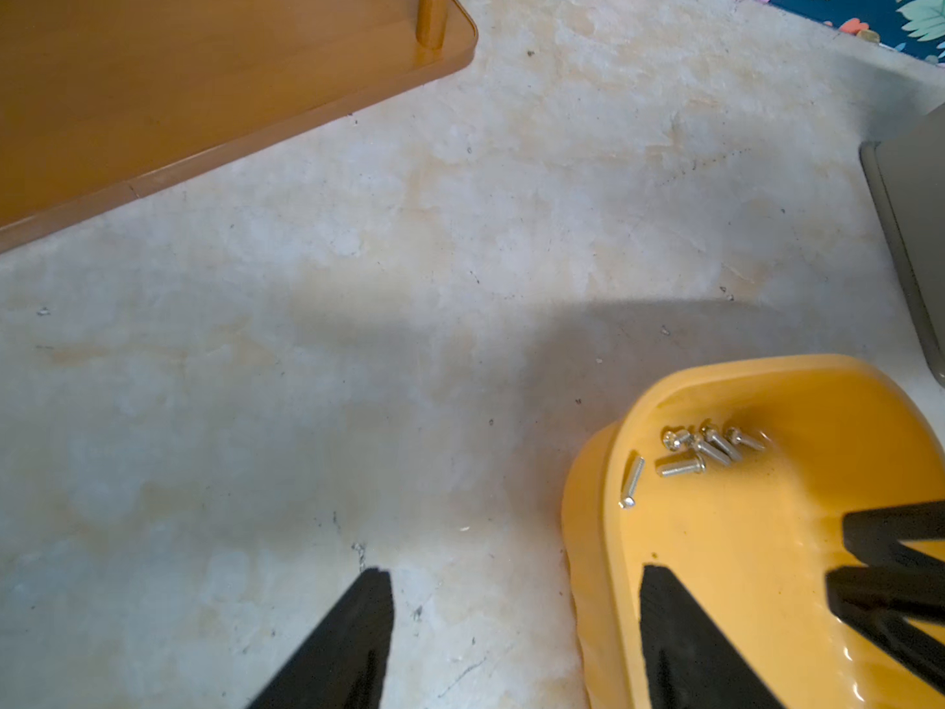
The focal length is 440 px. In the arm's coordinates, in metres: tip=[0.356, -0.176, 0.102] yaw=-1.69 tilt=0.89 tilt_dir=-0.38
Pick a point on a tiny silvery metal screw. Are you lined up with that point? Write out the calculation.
Tiny silvery metal screw: pixel (681, 467)
Going straight down, the gripper lands at: (462, 557)
Offset right in the picture ≈ 0.104 m
Offset up in the picture ≈ 0.036 m
Picture right, in the arm's axes = (cos(yaw), sin(yaw)) = (cos(-1.69), sin(-1.69)) = (-0.119, -0.993)
Picture up, in the arm's axes = (-sin(yaw), cos(yaw)) = (0.993, -0.119)
Move = offset right * picture right + offset up * picture up = 0.104 * (-0.119, -0.993) + 0.036 * (0.993, -0.119) = (0.023, -0.108) m
Goal = tip + move = (0.356, -0.176) + (0.023, -0.108) = (0.379, -0.284) m
Length of the move = sqrt(0.023^2 + (-0.108)^2) = 0.110 m
Lined up (within 0.02 m)? 0.110 >= 0.02, so no
